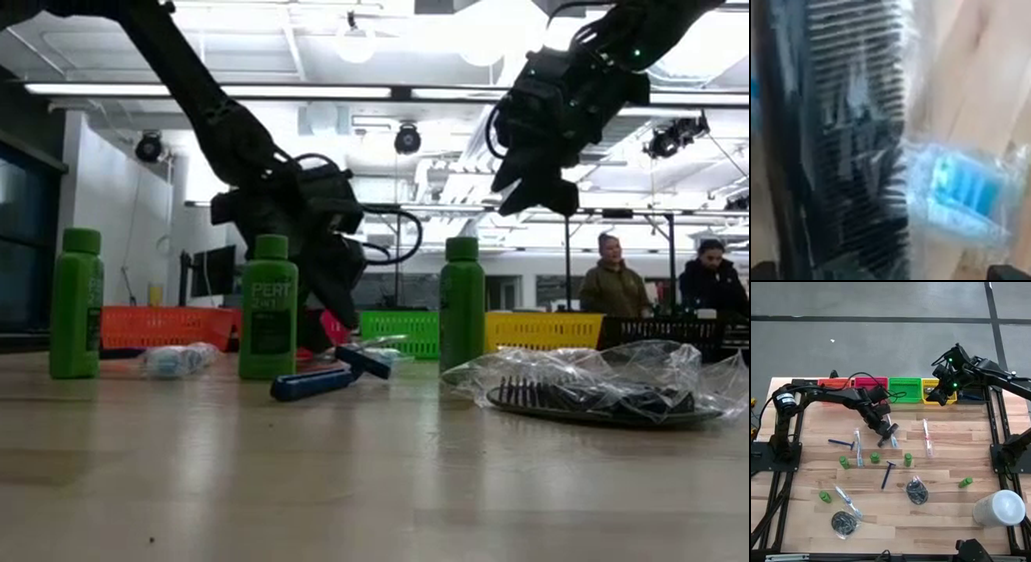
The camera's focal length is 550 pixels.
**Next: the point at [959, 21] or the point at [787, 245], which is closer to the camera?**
The point at [787, 245]

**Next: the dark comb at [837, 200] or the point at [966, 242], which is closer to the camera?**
The dark comb at [837, 200]

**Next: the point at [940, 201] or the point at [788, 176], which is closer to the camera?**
The point at [788, 176]

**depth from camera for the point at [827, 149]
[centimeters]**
~8.9cm

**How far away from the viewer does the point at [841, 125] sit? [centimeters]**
~9.0cm

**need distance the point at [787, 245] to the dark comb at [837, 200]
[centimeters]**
~1.2cm

